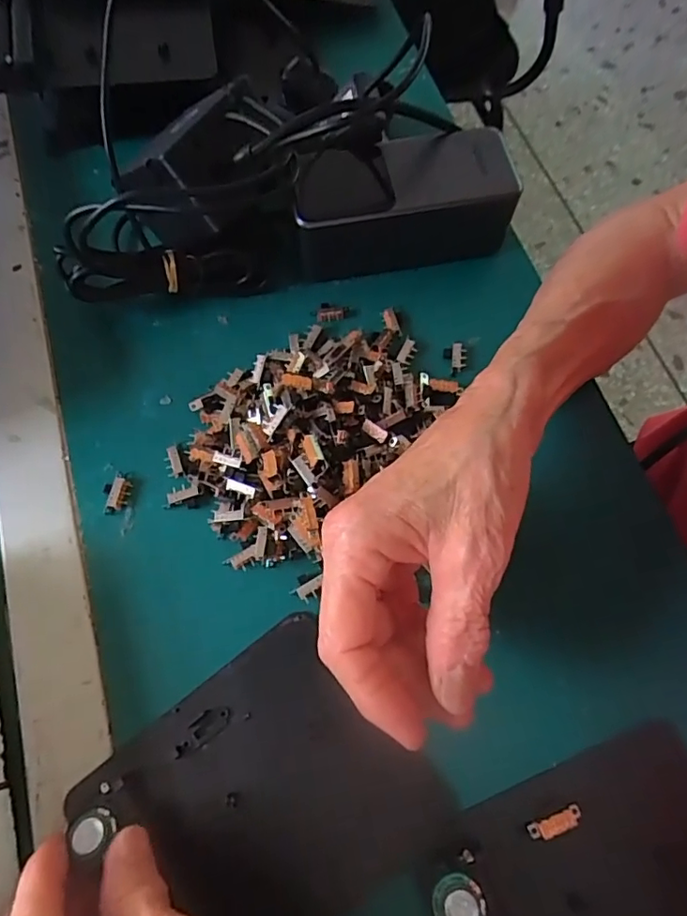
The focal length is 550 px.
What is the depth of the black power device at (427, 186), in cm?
32.3
